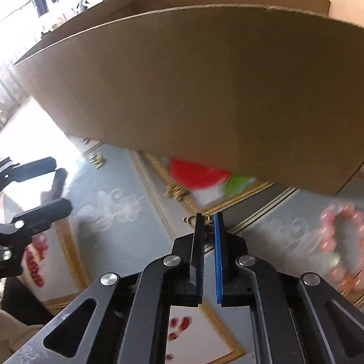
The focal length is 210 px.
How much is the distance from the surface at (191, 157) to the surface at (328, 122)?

9.4 cm.

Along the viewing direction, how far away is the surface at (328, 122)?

6.5 cm.

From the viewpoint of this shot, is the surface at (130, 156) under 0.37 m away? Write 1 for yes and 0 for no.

1

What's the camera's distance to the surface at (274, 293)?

6.0 cm.

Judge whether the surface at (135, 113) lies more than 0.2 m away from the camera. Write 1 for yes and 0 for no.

0

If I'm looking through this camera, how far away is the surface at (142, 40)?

6.7 cm.

